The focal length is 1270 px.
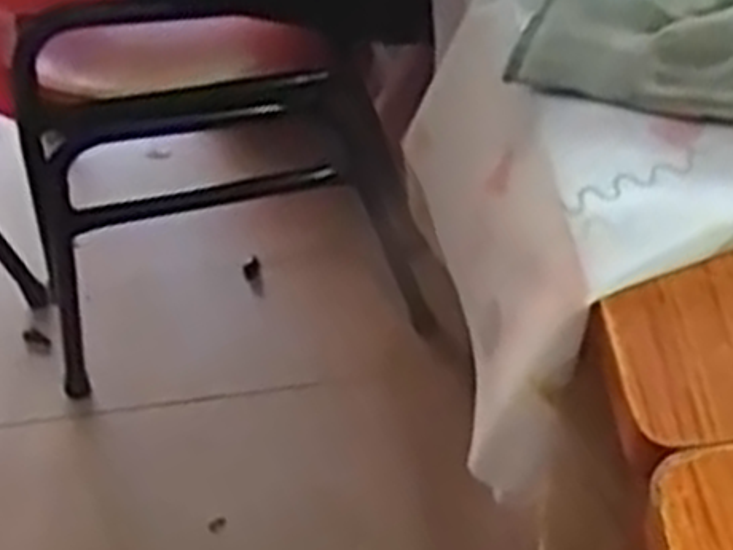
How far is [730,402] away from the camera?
0.48 metres

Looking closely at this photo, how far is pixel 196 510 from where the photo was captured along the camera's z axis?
3.853 ft

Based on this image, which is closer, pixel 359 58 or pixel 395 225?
pixel 359 58

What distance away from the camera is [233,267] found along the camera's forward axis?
1.35 meters

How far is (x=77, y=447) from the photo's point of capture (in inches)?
48.10

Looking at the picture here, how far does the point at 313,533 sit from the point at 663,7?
0.65 metres

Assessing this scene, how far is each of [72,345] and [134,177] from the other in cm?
20.6

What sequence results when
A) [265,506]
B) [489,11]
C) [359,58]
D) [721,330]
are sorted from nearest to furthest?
1. [721,330]
2. [489,11]
3. [359,58]
4. [265,506]

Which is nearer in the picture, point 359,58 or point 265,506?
point 359,58

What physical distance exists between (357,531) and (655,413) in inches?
26.46

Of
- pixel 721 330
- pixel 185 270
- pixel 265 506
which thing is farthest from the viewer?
pixel 185 270

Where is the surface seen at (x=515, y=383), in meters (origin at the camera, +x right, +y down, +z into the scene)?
(0.066, 0.048, 0.561)

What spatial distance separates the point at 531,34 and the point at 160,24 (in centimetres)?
46.6

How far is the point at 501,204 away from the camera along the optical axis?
0.60 metres

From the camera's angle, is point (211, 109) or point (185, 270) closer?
point (211, 109)

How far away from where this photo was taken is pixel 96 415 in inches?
48.58

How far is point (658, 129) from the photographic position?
575 mm

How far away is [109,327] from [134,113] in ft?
1.28

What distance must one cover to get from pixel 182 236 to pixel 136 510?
0.29m

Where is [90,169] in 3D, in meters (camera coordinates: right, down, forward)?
(-0.224, -0.084, 1.089)

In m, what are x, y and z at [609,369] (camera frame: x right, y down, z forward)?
(0.097, 0.037, 0.502)

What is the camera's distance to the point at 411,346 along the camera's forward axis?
3.984 feet

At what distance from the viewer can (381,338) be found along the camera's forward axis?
123.1 centimetres
